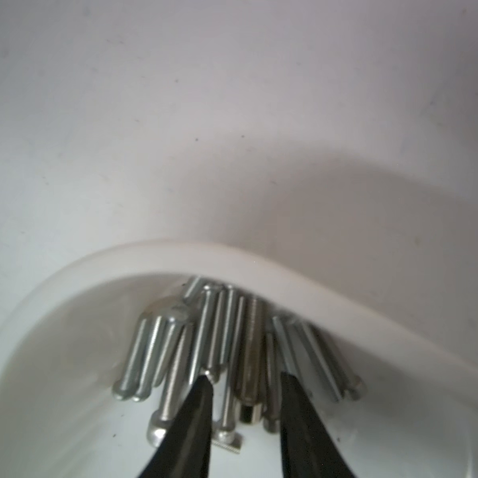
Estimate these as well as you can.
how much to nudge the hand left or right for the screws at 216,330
Left: 1 cm.
